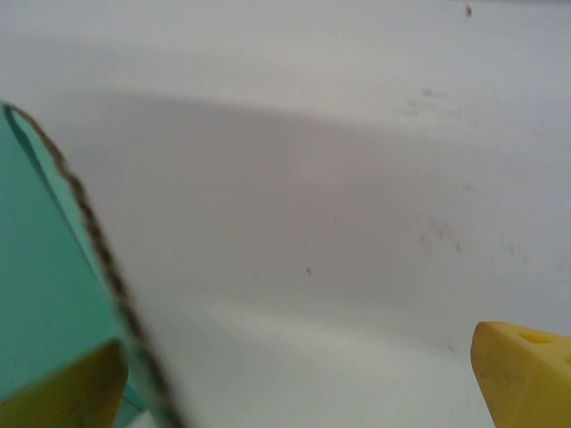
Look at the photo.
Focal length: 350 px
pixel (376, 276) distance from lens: 24.0 cm
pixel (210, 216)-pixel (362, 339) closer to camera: Pixel (362, 339)
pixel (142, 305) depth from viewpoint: 24.7 cm
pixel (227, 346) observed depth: 22.8 cm
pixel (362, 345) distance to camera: 22.0 cm
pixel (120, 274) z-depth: 25.9 cm
